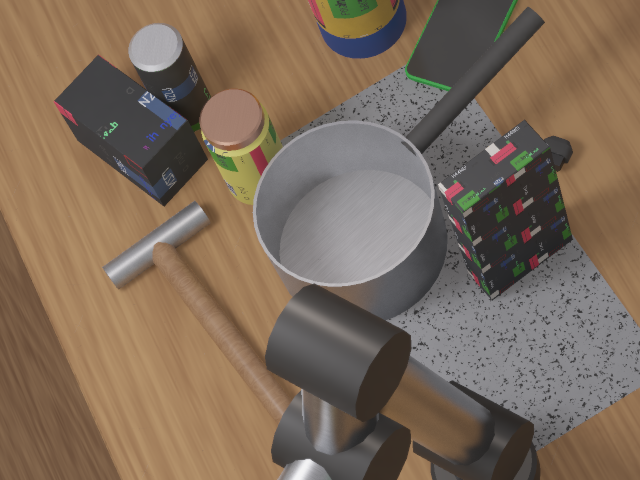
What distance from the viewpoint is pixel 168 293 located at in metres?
2.339

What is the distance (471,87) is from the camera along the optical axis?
2247 millimetres

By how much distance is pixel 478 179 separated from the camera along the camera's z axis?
2.110 meters

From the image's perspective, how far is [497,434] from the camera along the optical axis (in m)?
2.070

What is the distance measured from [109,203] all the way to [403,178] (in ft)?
0.964

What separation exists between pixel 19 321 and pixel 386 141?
3.263 feet

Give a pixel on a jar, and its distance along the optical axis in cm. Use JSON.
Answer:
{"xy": [239, 139], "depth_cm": 224.7}

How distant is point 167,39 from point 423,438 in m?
0.546

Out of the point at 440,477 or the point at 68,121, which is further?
the point at 68,121

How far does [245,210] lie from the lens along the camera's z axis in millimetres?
2361

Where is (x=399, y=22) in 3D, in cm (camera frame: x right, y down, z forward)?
(7.8, -21.4, 239.5)

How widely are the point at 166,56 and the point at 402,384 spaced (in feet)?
1.932

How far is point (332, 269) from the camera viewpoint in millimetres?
2310

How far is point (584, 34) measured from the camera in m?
2.370

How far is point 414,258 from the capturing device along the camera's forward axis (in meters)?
2.213

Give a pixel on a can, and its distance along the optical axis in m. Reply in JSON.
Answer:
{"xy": [169, 70], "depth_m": 2.301}

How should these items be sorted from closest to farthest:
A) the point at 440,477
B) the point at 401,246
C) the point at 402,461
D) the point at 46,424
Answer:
the point at 402,461 → the point at 440,477 → the point at 401,246 → the point at 46,424

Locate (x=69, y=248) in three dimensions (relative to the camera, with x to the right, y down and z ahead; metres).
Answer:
(-0.245, 0.008, 2.382)

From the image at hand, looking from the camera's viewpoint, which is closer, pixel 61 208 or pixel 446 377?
pixel 446 377
